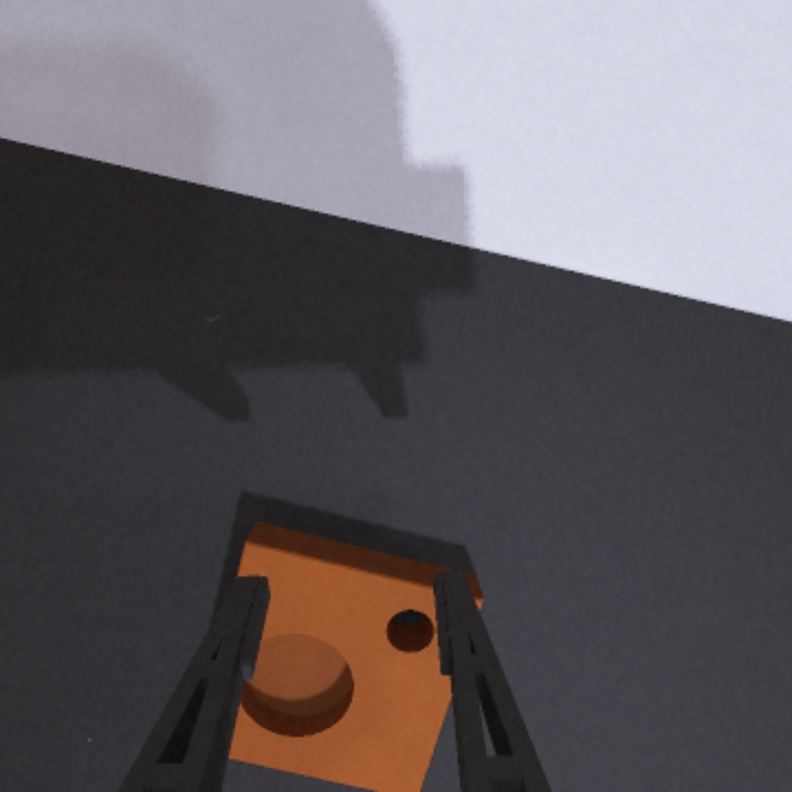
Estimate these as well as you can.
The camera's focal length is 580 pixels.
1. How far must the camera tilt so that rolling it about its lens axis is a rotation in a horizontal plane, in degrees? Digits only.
12
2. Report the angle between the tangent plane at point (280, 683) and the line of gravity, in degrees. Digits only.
90
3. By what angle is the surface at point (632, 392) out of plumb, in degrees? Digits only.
90
